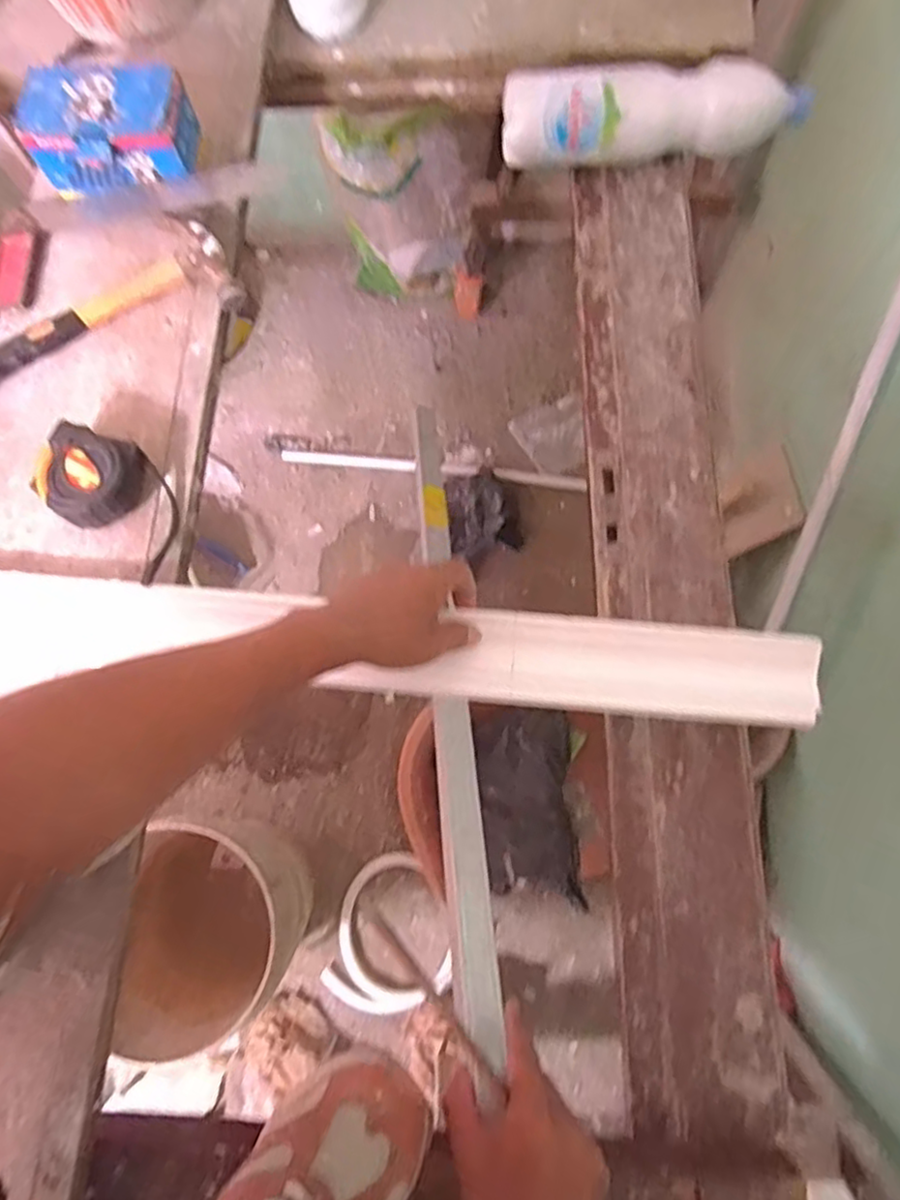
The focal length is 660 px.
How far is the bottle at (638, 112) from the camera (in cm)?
73.1
